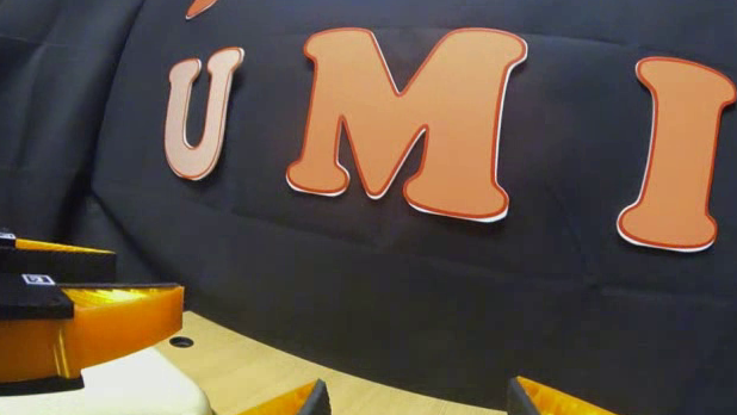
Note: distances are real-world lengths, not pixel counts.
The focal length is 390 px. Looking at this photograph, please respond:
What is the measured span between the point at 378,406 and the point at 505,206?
0.429m

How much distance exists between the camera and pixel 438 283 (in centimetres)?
55.3

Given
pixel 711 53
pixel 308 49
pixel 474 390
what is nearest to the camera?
pixel 711 53

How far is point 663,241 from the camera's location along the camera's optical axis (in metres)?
0.402

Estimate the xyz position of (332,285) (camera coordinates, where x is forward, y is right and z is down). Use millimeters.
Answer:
(639, -64, 151)

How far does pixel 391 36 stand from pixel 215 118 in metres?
0.400

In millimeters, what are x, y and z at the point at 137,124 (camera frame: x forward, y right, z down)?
(872, -628, -252)

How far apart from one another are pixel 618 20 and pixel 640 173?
0.265 meters

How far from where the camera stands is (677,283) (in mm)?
394

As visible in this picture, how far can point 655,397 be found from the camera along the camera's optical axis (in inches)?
16.25

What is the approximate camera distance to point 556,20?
451 millimetres

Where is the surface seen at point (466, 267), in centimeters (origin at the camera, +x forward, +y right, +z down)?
(53.1, 14.1, 9.9)

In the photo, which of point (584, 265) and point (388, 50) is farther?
point (388, 50)

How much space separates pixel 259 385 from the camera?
59.7 cm

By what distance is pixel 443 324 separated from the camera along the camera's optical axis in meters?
0.560

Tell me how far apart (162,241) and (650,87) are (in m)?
1.033

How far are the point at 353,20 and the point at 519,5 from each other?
0.281 metres

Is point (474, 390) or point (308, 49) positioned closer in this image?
point (474, 390)

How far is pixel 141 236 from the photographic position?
0.880 m

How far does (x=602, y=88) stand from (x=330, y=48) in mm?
443

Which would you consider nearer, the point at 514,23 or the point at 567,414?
the point at 567,414

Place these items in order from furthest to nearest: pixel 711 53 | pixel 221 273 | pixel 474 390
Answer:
1. pixel 221 273
2. pixel 474 390
3. pixel 711 53

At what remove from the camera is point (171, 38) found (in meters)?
0.841
